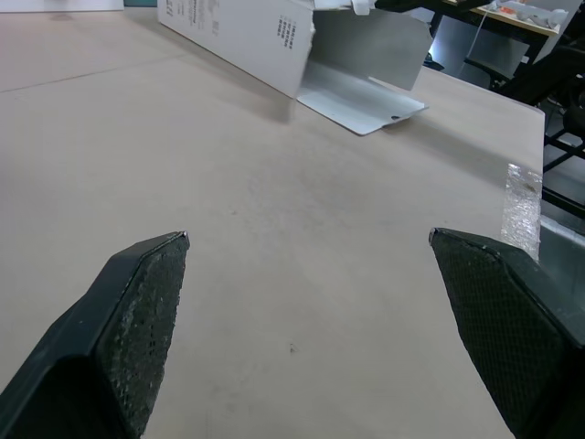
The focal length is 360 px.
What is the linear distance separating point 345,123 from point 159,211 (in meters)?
0.22

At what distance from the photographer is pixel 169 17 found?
1.477ft

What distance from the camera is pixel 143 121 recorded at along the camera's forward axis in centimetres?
27.6

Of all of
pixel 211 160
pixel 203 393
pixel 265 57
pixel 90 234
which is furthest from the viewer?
pixel 265 57

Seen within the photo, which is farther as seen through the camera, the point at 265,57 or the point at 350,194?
the point at 265,57

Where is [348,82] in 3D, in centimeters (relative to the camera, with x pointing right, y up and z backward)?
(6.9, 17.4, -44.6)

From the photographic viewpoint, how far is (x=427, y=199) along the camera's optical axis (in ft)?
0.93

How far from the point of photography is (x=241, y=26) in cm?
38.1

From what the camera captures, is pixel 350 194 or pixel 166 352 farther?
pixel 350 194

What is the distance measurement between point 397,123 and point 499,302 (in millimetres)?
352

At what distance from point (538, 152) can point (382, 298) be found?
1.171ft

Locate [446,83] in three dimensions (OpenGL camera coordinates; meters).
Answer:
(0.244, 0.221, -0.566)

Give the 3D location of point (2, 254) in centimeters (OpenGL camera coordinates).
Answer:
(-13.1, -1.4, -16.0)

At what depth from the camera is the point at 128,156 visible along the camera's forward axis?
0.24m

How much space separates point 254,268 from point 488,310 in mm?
128

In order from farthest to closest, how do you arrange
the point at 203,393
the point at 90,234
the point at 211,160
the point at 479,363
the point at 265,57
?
the point at 265,57 > the point at 211,160 > the point at 90,234 > the point at 203,393 > the point at 479,363

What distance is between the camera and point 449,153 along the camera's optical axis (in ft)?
1.19

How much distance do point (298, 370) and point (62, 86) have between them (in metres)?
0.29

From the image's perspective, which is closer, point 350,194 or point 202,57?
point 350,194

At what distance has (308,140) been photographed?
0.32 meters

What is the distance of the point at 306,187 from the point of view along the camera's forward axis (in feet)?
0.84

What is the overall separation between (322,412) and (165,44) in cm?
43.1

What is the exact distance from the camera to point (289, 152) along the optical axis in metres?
0.29
